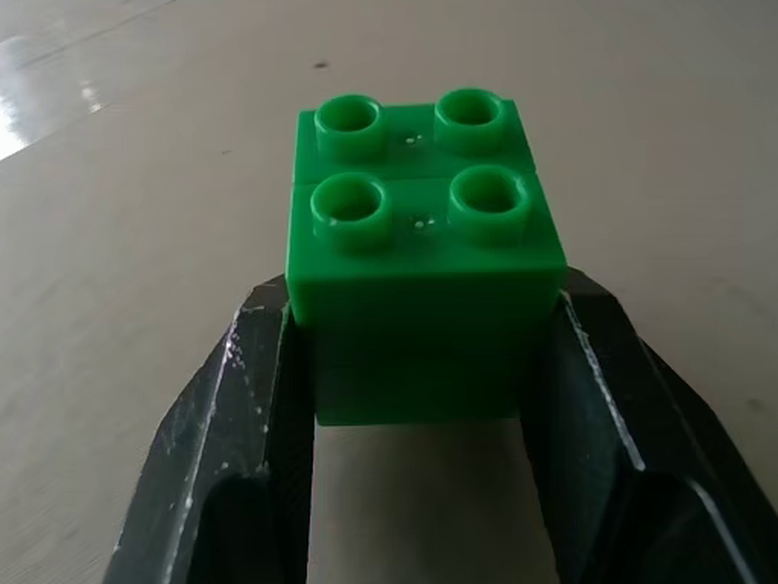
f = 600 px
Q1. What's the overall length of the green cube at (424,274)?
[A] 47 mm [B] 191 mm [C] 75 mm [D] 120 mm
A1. [A] 47 mm

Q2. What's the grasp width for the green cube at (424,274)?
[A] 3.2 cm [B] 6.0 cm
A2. [A] 3.2 cm

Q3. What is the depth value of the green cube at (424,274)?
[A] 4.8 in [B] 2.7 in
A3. [B] 2.7 in

